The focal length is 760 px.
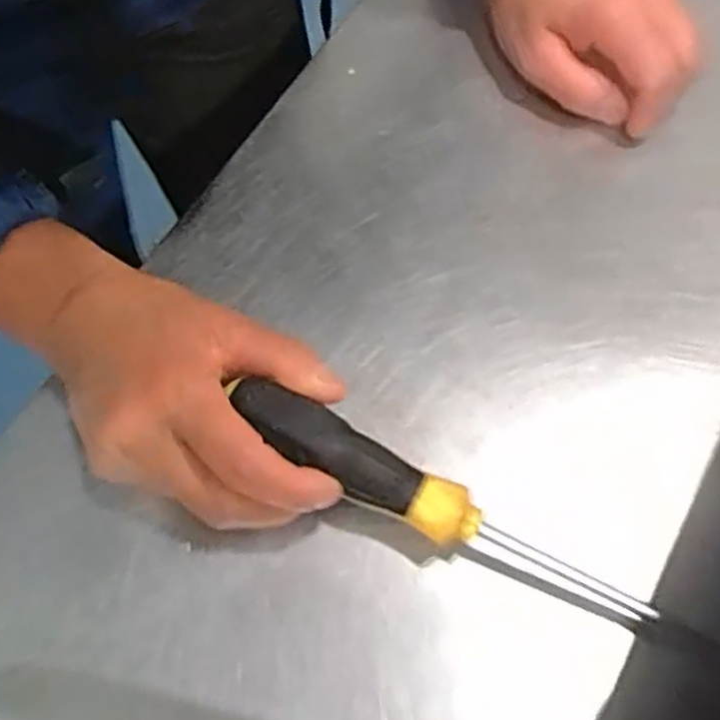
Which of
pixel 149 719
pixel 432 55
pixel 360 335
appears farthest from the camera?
pixel 432 55

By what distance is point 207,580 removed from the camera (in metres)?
0.306

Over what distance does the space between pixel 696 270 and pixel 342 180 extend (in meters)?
0.183

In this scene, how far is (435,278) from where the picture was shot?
371 millimetres

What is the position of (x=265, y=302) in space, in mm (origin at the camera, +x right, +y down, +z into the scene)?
(-47, -28, 367)

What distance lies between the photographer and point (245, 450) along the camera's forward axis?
0.882 ft

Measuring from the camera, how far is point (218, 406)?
276 mm

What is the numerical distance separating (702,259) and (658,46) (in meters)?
0.107

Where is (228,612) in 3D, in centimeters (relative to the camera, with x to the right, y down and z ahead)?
(-5.4, 10.2, 30.0)

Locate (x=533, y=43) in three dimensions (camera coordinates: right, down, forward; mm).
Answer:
(91, -168, 413)

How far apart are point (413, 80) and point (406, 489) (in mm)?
264

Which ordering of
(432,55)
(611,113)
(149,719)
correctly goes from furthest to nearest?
(432,55) > (611,113) > (149,719)

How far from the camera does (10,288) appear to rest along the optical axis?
12.38 inches

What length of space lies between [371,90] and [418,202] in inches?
3.49

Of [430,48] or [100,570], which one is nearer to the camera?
[100,570]

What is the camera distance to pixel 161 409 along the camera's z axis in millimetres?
278

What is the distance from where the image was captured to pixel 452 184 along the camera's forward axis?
413 mm

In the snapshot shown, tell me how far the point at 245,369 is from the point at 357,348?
0.065 m

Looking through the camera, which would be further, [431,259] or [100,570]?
[431,259]

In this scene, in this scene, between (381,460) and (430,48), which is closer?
(381,460)

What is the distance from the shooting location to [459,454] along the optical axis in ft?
1.092

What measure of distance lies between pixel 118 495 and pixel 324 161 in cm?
21.3

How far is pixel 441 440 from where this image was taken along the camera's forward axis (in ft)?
1.093
